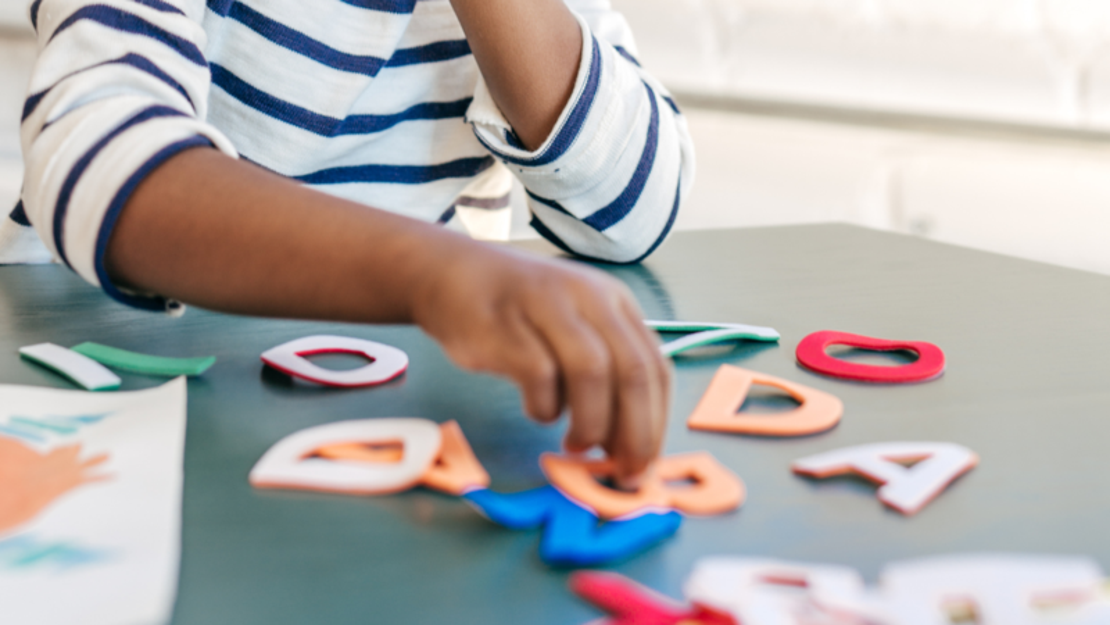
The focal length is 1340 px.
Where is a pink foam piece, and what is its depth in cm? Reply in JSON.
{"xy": [863, 371], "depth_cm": 53.2}
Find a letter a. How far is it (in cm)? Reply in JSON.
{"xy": [895, 472], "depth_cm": 42.6}
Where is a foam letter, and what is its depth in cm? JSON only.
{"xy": [572, 525], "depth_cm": 38.6}
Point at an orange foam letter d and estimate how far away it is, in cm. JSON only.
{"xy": [762, 424], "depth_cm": 46.9}
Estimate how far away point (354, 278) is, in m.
0.444
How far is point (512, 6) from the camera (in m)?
0.717
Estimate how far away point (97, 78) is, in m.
0.546
